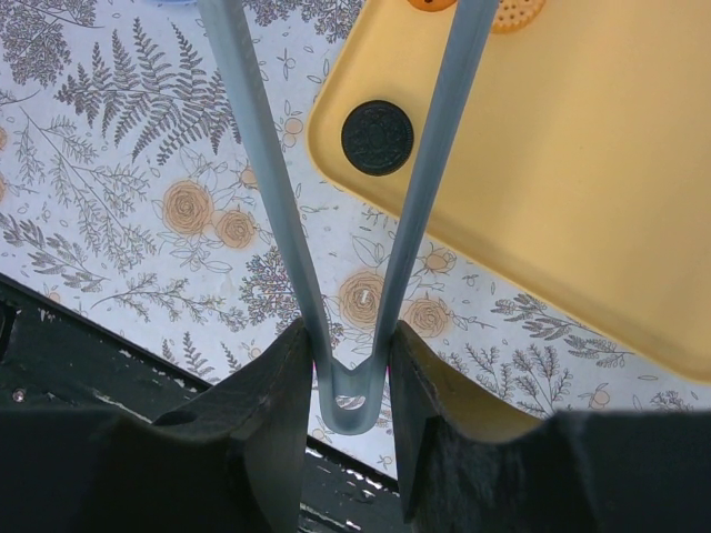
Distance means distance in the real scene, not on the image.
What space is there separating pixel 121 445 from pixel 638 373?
0.33 m

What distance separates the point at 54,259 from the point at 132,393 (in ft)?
0.40

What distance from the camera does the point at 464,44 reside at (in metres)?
0.09

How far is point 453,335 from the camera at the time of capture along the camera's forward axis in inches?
12.52

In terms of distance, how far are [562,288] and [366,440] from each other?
0.550 feet

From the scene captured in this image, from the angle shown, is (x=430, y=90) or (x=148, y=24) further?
(x=148, y=24)

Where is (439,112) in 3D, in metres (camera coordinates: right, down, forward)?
(0.017, -0.031, 0.097)

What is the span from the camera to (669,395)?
295mm

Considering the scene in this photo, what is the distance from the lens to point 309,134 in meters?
0.31

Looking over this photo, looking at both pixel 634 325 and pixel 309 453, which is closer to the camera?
pixel 634 325

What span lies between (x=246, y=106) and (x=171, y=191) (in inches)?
11.09

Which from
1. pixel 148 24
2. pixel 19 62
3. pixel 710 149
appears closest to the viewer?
pixel 710 149

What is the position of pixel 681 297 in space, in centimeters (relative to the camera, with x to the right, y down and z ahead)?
(19.6, 1.8, 28.7)

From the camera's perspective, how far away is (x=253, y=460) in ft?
0.20

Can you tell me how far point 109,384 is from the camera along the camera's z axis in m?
0.37

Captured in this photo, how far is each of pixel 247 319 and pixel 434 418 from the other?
11.31 inches

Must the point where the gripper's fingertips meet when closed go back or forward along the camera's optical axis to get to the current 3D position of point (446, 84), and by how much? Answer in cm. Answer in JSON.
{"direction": "back", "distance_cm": 5.6}

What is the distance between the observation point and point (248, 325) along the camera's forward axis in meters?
0.35

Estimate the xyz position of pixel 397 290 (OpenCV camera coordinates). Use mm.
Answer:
(11, 6, 127)

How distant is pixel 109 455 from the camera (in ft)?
0.11

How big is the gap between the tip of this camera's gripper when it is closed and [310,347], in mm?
24

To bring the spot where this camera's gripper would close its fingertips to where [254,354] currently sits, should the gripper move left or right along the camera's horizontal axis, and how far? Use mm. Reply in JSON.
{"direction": "left", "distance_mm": 71}

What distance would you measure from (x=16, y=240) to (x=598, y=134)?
17.02 inches

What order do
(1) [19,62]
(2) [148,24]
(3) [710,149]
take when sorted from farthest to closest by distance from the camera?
(1) [19,62] → (2) [148,24] → (3) [710,149]

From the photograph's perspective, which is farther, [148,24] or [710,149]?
[148,24]

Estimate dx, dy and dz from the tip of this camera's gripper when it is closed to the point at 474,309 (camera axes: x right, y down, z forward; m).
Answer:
(0.079, 0.008, 0.165)

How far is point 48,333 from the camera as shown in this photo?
38.2 cm
